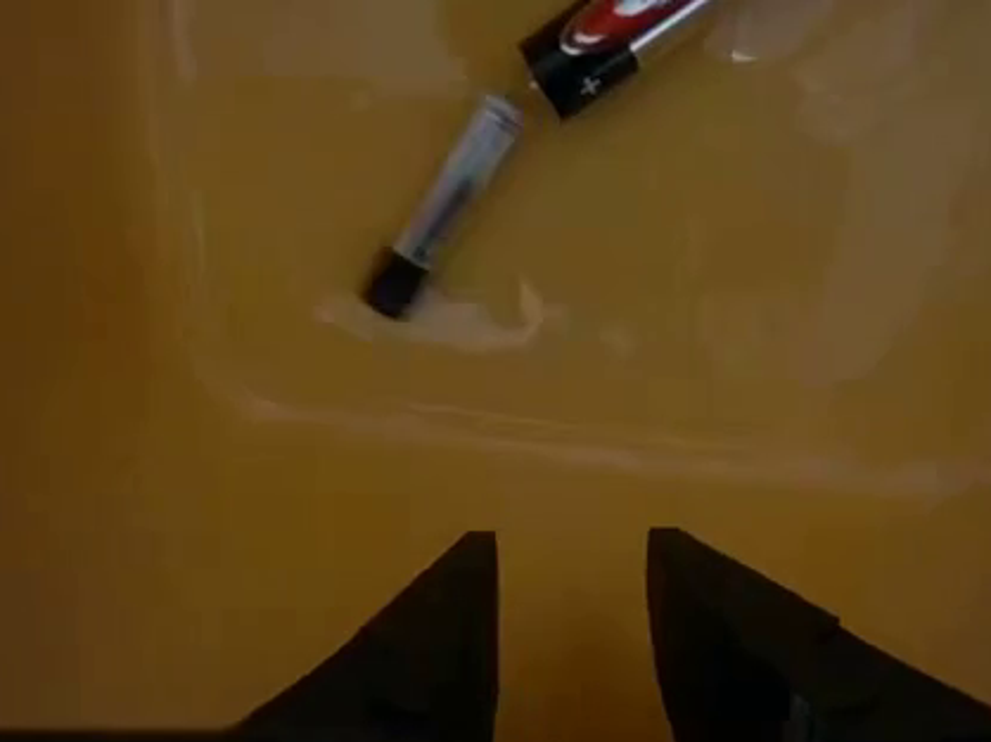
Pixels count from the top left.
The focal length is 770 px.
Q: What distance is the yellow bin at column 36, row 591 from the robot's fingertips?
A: Roughly 3.0 inches.
